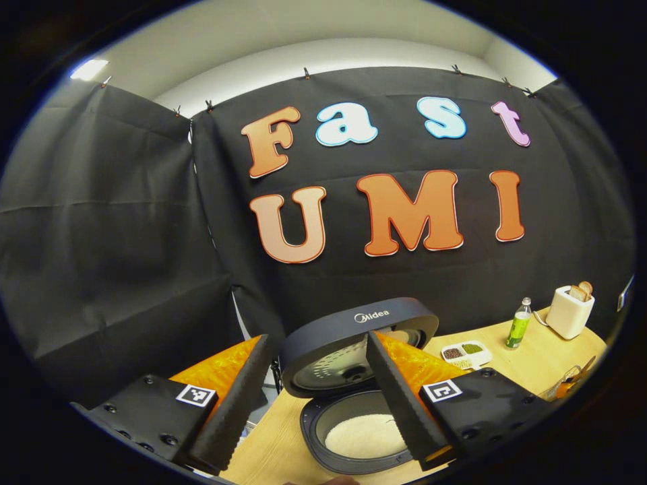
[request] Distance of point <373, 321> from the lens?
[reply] 8.3 inches.
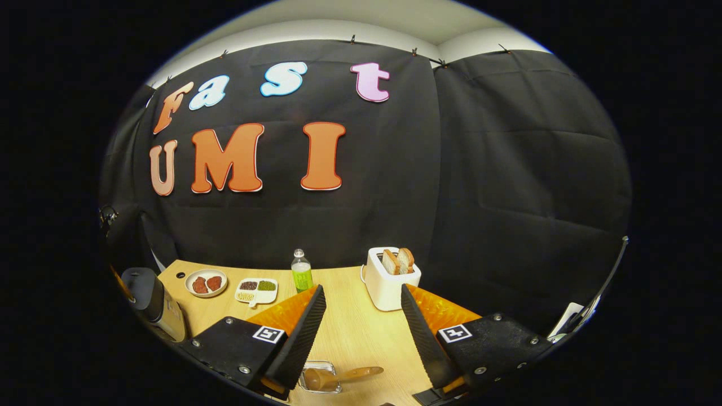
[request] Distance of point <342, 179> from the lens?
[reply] 28.2 inches.
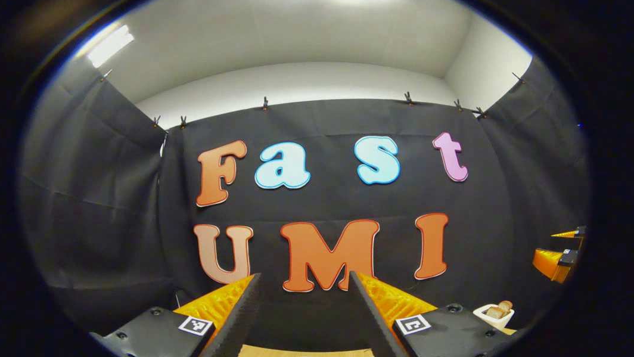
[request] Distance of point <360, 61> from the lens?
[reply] 63.9 inches.
